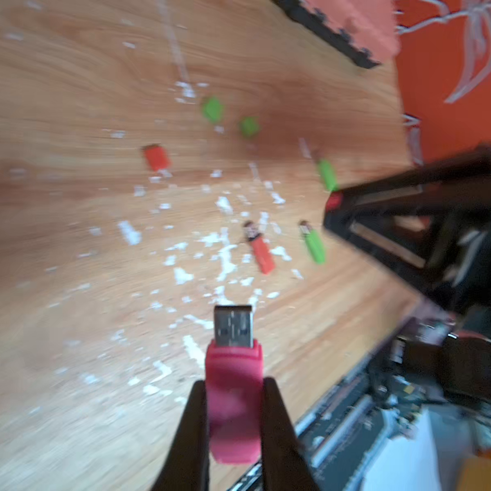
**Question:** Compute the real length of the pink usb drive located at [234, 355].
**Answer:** My estimate is 5.0 centimeters.

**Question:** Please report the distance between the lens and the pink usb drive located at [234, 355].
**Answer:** Its depth is about 8.3 centimeters.

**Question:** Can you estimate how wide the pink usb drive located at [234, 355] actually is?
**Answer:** Roughly 1.7 centimeters.

